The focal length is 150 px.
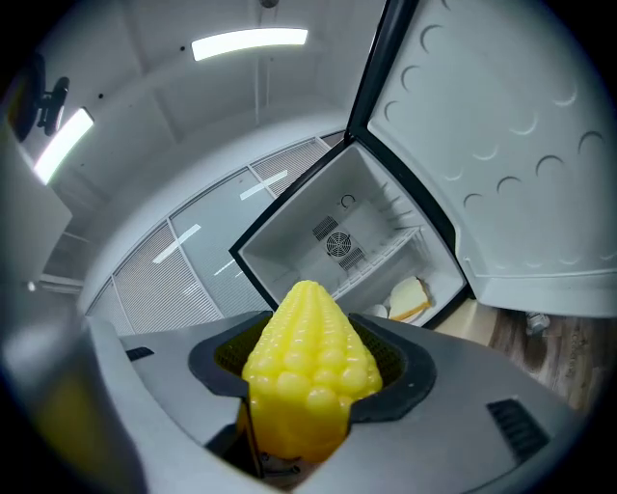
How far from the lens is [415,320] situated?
263 mm

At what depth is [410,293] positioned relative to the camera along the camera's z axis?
31.1 cm

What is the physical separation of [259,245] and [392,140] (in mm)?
345

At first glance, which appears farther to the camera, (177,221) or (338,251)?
(177,221)

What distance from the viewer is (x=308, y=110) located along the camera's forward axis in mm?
1944

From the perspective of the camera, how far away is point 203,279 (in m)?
0.979

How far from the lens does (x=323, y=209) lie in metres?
0.451

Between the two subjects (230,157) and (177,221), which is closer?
(177,221)

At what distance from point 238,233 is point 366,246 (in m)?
1.015

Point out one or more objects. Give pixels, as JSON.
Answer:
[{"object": "corn", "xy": [309, 377]}]

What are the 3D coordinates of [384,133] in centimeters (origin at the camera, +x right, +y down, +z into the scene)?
(11.6, -17.1, 18.1)

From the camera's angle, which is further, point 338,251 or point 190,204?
point 190,204

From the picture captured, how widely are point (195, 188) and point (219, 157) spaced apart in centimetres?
49.9

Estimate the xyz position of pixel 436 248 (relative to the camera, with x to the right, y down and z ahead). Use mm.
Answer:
(279, 11, 261)

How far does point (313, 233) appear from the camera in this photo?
1.560 ft

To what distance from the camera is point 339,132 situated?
6.288 feet

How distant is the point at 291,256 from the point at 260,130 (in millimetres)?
2071

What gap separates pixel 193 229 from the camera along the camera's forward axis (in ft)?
3.388
